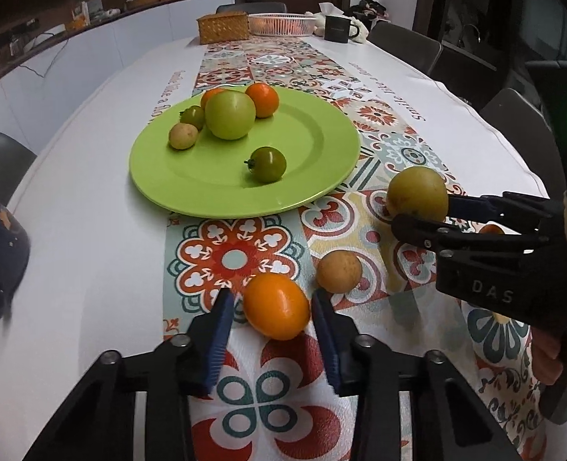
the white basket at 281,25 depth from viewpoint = 0.595 metres
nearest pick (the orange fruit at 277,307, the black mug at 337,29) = the orange fruit
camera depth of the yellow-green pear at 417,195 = 0.146 metres
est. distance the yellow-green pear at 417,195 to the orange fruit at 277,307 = 0.115 metres
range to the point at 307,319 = 0.119 metres
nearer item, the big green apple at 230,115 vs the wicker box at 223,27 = the big green apple
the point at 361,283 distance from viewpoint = 0.149 metres
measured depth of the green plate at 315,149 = 0.215 metres
